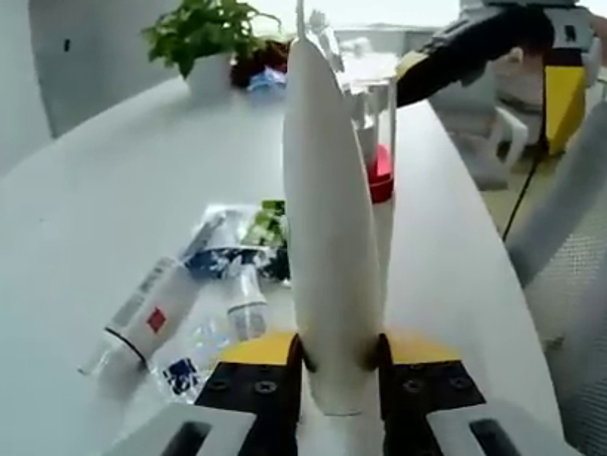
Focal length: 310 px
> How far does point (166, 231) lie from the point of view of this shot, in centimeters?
about 32.2 cm
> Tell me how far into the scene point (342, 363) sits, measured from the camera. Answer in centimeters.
about 10.4 cm
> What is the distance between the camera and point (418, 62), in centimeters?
about 16.5 cm
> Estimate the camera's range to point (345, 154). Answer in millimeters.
about 76 mm
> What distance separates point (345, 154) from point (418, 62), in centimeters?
about 13.6 cm
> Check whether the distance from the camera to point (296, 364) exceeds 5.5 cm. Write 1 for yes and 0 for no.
1
